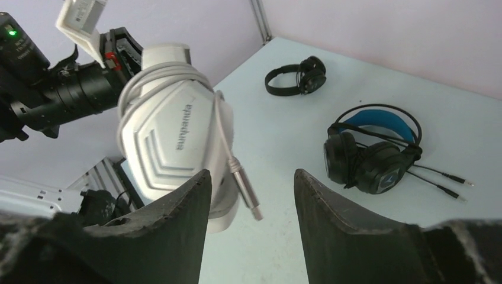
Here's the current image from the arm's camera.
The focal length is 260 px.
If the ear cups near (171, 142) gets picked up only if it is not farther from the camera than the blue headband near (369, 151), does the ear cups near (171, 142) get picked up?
yes

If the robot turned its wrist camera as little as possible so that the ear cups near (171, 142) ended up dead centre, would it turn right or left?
left

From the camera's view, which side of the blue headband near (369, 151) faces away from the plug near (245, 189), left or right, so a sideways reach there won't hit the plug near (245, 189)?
right

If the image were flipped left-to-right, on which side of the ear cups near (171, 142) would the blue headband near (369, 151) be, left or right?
left

